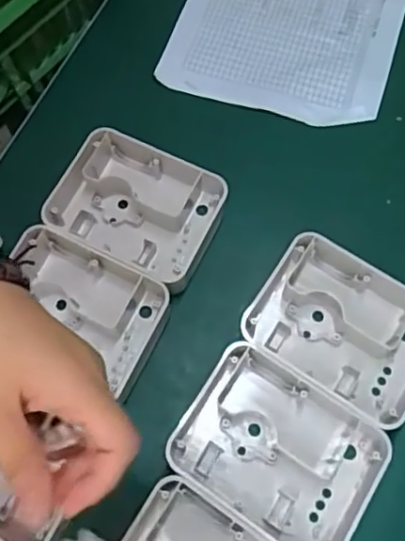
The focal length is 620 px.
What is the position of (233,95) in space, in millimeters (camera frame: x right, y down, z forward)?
(28, -163, 553)

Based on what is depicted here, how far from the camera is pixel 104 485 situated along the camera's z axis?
0.937 feet

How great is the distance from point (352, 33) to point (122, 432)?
1.483 ft

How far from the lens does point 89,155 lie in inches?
20.21

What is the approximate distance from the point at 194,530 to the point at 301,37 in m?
0.430

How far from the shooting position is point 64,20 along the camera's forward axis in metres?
0.573

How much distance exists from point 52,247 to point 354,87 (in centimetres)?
30.0

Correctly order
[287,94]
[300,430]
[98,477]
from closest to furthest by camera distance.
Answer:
[98,477] < [300,430] < [287,94]

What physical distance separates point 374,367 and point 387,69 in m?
0.268

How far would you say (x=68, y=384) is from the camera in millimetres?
277

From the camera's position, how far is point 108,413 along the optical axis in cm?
28.1

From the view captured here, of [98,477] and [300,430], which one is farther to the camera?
[300,430]

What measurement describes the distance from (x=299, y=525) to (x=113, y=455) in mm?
209

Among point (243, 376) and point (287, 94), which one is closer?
point (243, 376)

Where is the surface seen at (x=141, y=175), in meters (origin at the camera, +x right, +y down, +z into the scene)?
(-0.053, -0.084, 0.528)

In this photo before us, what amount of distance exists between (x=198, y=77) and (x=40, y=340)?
1.143 ft

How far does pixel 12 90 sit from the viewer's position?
0.577m

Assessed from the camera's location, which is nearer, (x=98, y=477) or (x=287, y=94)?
(x=98, y=477)

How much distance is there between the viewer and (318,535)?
0.439 meters

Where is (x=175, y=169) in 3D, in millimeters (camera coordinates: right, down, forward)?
(-24, -88, 521)

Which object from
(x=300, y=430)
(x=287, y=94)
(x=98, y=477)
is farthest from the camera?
(x=287, y=94)

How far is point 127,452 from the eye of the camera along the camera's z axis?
286 mm

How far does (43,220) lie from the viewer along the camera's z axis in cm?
48.1
